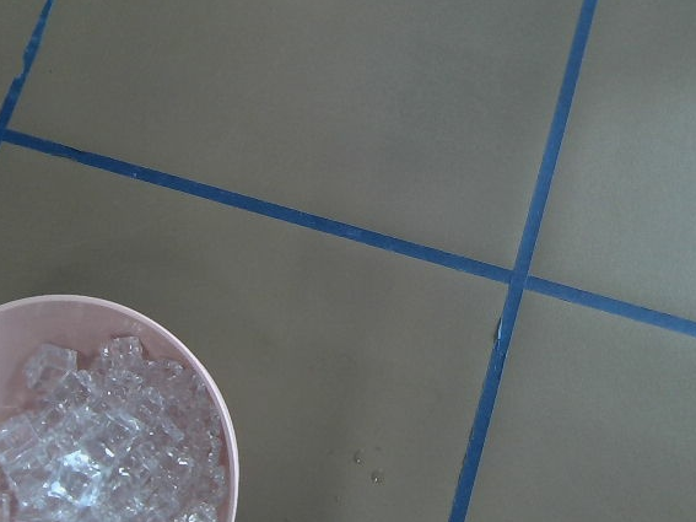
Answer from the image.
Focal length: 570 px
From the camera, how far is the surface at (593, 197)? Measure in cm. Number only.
41.0
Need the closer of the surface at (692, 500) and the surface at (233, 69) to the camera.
surface at (692, 500)
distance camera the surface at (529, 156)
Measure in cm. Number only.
41.6
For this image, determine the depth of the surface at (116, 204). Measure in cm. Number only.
41.9
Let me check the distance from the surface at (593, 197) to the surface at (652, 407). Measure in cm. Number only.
15.1
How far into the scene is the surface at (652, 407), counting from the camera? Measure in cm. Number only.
38.4
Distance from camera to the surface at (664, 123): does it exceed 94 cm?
No.
